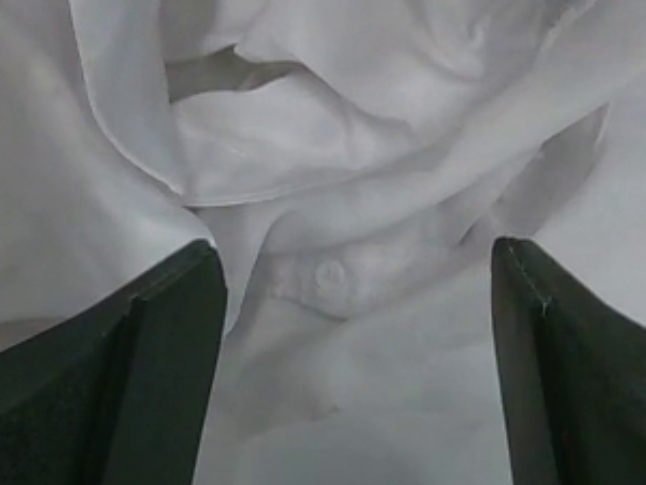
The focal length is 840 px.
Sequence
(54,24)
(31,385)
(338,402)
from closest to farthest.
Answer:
1. (31,385)
2. (54,24)
3. (338,402)

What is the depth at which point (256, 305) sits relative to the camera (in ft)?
1.055

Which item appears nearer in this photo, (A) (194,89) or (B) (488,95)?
(B) (488,95)

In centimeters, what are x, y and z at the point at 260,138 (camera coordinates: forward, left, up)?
(25.7, 1.9, 3.2)

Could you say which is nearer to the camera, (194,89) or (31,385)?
(31,385)

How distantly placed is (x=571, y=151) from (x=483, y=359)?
9.0cm

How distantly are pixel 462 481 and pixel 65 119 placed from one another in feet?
0.485

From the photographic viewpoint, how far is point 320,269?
315 millimetres

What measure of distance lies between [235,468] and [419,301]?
113 mm

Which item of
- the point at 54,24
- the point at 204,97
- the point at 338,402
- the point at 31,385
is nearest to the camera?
the point at 31,385

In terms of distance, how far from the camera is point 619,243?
259 millimetres

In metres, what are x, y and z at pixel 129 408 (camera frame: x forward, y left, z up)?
(0.100, 0.022, -0.019)

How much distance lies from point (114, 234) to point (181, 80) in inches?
2.65

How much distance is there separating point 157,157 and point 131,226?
0.019m

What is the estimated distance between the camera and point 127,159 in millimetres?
226

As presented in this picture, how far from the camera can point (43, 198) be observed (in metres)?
0.235

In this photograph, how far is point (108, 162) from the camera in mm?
225

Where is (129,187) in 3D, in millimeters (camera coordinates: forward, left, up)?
(227, 51, 15)

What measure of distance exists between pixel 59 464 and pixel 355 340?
0.793 feet

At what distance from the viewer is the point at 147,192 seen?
229 mm

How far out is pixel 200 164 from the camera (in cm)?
25.3

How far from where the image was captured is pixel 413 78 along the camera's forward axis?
0.743 feet

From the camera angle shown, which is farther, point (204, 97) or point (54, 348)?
point (204, 97)
